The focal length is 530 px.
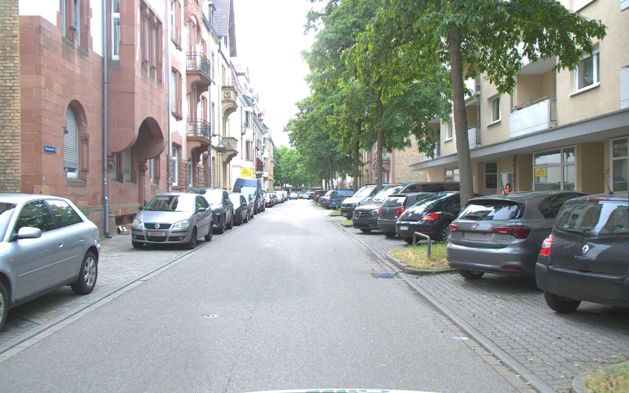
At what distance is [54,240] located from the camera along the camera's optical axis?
21.9 feet

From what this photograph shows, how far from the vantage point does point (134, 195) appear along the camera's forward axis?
20258mm

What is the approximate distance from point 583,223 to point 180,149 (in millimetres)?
24330

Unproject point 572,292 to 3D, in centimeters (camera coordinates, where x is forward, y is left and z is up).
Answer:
(621, -297, -111)

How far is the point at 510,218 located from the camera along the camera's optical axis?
8148 mm

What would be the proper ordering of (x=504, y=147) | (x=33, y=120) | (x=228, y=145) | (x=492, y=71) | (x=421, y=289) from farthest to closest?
(x=228, y=145) → (x=504, y=147) → (x=492, y=71) → (x=33, y=120) → (x=421, y=289)

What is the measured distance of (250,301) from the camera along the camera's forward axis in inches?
292

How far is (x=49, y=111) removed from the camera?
1338 cm

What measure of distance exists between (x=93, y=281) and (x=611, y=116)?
13.5 m

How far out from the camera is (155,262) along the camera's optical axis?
36.9ft

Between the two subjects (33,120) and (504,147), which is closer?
(33,120)

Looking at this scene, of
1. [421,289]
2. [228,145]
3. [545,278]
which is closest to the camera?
[545,278]

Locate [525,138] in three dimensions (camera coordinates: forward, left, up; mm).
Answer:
(20012, -7783, 1965)

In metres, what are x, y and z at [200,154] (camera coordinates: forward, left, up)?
(32.27, 7.26, 2.28)

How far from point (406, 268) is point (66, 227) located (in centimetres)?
622

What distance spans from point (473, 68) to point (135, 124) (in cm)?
1070

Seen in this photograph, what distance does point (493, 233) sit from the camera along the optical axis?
8.37m

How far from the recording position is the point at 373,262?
11.9m

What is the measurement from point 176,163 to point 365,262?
60.6 ft

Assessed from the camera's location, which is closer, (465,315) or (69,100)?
(465,315)

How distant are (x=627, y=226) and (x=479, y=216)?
2.90 m

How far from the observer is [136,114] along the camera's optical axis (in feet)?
56.3

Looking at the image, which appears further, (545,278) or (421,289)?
(421,289)
